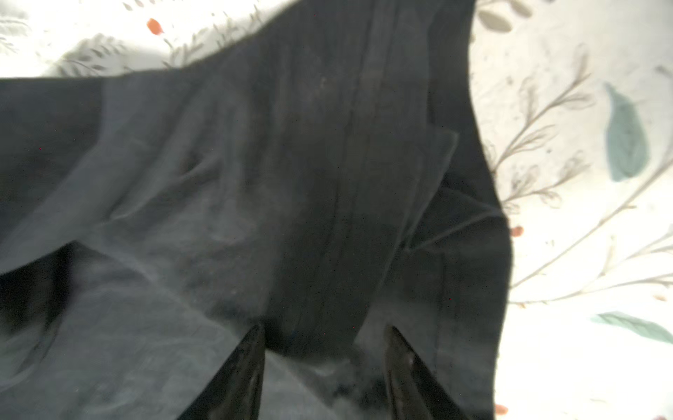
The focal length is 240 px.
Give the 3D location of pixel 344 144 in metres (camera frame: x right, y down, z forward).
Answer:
(0.009, -0.024, 0.100)

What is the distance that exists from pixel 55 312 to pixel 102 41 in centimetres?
13.8

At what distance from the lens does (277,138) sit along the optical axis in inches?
4.11

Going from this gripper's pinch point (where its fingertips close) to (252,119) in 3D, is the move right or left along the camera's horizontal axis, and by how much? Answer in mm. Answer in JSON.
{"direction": "left", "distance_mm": 31}

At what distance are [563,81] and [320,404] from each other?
0.577ft

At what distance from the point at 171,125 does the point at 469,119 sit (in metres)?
0.135

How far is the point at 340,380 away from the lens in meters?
0.122

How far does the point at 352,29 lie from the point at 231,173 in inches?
2.97

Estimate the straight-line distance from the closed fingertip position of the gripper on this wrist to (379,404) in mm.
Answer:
58

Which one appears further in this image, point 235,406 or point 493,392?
point 493,392

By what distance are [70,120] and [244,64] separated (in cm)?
10.3

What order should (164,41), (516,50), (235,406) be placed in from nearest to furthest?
(235,406) → (516,50) → (164,41)

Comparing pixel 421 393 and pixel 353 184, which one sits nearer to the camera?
pixel 421 393

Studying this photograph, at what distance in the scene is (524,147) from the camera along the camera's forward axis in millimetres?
96

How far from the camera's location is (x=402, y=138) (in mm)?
97

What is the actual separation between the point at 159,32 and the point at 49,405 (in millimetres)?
209

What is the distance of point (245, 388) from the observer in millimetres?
67

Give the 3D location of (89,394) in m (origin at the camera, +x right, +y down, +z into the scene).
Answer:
(-0.133, 0.101, 0.133)

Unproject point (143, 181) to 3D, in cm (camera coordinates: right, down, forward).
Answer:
(-8.6, -1.0, 11.2)

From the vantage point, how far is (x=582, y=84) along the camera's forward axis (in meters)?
0.090

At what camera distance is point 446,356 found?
0.110 m

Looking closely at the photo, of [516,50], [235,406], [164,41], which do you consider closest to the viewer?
[235,406]

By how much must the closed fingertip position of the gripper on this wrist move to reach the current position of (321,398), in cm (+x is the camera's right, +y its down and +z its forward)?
(0.0, 4.6, 3.1)

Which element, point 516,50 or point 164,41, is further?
point 164,41

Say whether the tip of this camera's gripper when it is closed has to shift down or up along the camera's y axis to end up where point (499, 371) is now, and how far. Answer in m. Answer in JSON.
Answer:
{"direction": "down", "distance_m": 0.022}

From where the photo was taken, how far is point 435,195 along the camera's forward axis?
99mm

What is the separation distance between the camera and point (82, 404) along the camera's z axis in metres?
0.135
